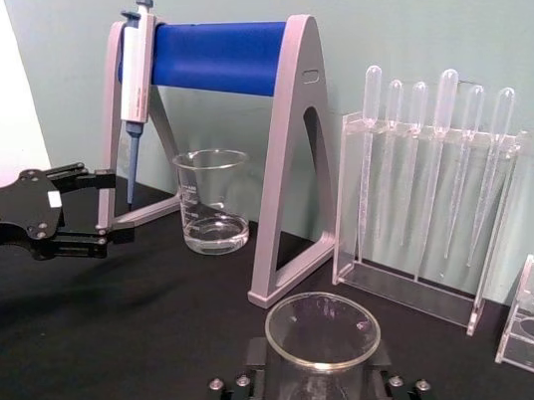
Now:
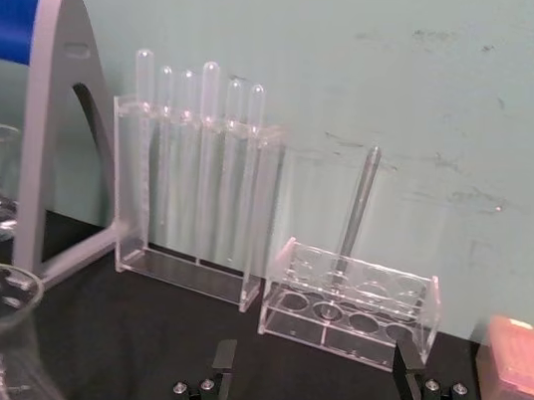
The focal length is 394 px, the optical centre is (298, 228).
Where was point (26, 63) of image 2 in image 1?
[269, 94]
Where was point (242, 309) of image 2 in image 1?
[470, 333]
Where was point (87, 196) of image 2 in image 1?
[296, 210]
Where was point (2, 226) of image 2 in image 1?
[230, 239]
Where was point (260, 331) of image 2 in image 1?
[497, 360]
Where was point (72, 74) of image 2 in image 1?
[306, 99]
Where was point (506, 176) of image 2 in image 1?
out of view
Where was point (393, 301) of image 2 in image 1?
out of view
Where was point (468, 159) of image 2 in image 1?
out of view
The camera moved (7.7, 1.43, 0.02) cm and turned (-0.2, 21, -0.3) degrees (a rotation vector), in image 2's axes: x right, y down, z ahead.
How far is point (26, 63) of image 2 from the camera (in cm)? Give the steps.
Match in image 1: (269, 94)
Lens distortion: small
Corrected for the turn = (269, 94) rotated by (0.2, -21, 0.3) degrees = (113, 78)
Disparity in x = 113 - 26 = 87 px
Pixels from centre = 113 - 298 = -185 px
Depth = (focal length · move right - pixels from centre · move ahead) / disparity = (394 · 7.7 - (-185) · 0.02) / 87 = (3033.8 - (-3.7)) / 87 = 3037.5 / 87 = 34.9 cm
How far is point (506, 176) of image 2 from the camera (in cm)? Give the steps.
Match in image 1: out of view, so can't triangulate
Estimated depth ≈ 35.4 cm
